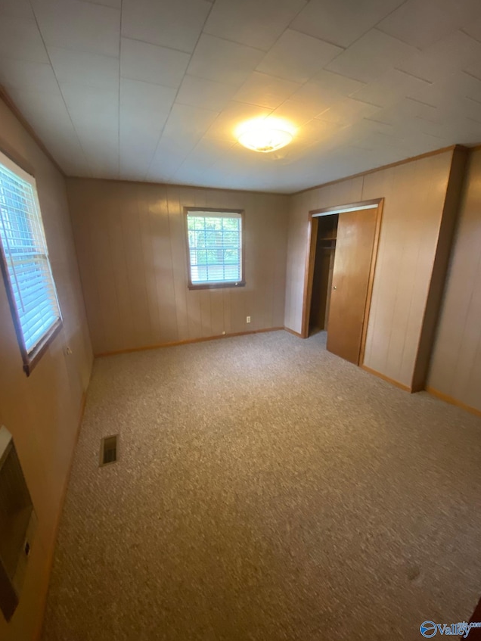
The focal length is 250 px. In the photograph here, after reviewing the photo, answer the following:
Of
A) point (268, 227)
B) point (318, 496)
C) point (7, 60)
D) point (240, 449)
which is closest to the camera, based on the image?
point (7, 60)

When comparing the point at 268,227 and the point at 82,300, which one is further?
the point at 268,227

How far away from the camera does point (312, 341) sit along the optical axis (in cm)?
416

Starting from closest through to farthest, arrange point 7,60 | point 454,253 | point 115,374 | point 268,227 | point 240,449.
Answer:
point 7,60 < point 240,449 < point 454,253 < point 115,374 < point 268,227

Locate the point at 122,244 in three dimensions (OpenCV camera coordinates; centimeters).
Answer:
(-162, -104, 342)

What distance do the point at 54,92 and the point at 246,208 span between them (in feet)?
9.27

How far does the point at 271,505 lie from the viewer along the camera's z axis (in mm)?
1532

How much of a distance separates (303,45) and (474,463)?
2.75m

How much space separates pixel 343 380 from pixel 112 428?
2.48 meters

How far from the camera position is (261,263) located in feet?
13.9

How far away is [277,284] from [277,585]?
3.83m

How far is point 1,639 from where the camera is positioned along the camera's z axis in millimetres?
765

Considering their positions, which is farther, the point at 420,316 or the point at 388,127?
the point at 420,316

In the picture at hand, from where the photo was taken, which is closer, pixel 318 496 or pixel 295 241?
pixel 318 496

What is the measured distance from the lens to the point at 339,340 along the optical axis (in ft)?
11.6

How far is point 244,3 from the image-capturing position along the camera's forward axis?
89 cm

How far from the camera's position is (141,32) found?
1007mm

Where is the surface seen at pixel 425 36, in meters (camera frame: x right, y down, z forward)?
(0.75, -1.16, 1.02)

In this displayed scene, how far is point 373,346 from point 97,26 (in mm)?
3351

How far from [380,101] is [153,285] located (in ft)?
10.3

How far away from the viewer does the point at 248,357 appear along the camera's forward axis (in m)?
3.56

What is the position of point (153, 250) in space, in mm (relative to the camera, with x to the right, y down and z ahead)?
(-1239, -995, 3578)

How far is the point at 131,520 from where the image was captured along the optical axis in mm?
1442
